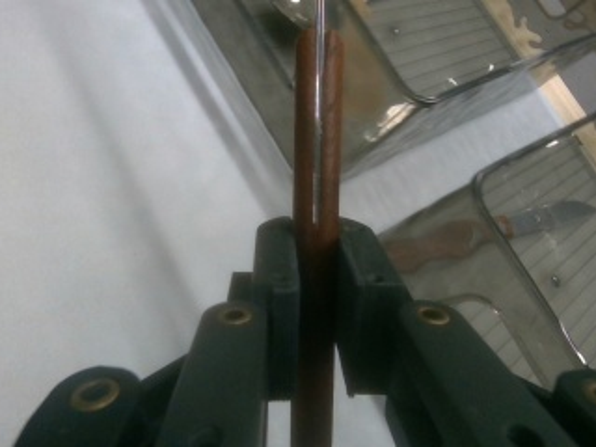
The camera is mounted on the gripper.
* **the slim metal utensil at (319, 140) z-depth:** 0.085 m
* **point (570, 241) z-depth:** 0.277 m
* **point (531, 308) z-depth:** 0.125 m
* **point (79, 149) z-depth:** 0.152 m
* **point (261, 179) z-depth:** 0.186 m
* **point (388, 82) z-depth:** 0.132 m
